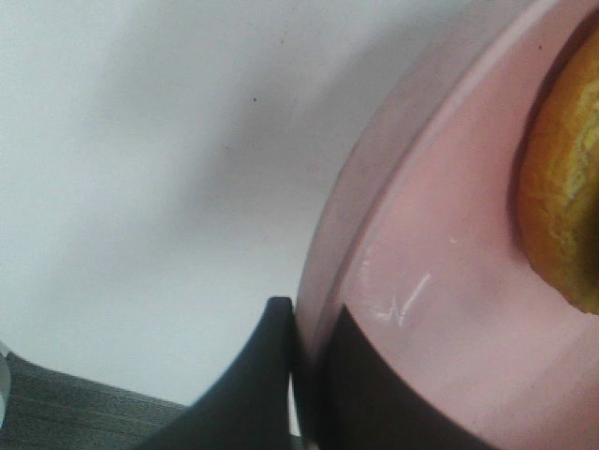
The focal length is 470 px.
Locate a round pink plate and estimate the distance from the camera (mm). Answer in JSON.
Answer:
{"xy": [441, 280], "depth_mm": 120}

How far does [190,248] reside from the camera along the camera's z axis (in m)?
0.197

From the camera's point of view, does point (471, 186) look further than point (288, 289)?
No

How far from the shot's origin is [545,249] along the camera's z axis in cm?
12.0

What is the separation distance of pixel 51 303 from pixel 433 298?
5.60 inches

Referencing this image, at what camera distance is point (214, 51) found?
180 millimetres

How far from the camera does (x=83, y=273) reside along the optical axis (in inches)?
7.14

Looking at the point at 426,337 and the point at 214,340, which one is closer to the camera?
the point at 426,337

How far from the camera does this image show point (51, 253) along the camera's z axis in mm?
175

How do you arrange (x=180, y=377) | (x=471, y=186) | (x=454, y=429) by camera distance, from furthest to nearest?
1. (x=180, y=377)
2. (x=471, y=186)
3. (x=454, y=429)

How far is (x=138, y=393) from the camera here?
207 millimetres

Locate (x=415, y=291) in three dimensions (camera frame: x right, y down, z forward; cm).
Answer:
(2.9, 2.1, 11.6)

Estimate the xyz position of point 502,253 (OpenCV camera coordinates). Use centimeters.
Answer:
(5.4, 1.3, 12.6)

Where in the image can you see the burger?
(565, 197)

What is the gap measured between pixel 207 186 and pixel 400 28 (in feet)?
0.365

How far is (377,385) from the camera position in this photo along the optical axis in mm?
78

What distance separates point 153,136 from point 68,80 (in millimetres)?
33

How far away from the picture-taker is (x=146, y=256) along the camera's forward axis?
19.0 centimetres
